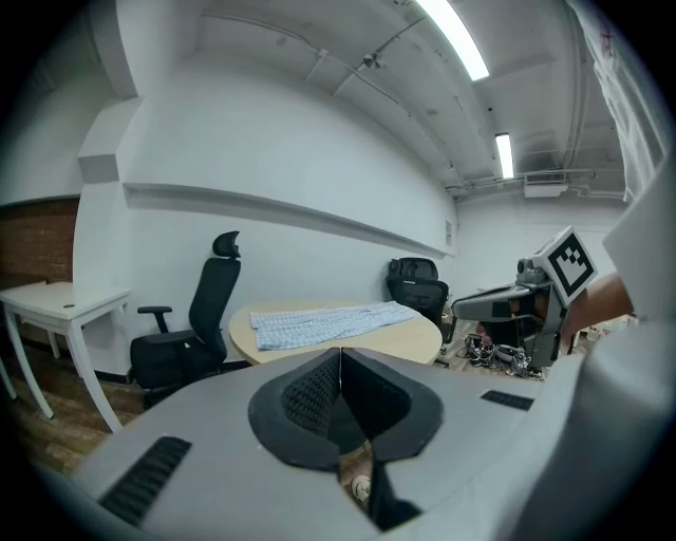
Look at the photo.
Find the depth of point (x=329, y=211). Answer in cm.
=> 147.1 cm or so.
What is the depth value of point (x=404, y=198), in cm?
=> I'd estimate 217.2 cm.
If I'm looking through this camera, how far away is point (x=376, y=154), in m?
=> 1.825 m, roughly.
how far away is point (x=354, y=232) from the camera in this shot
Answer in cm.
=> Around 184.0 cm.
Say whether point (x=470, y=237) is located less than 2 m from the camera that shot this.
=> Nope
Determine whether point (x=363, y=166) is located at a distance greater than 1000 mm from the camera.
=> Yep
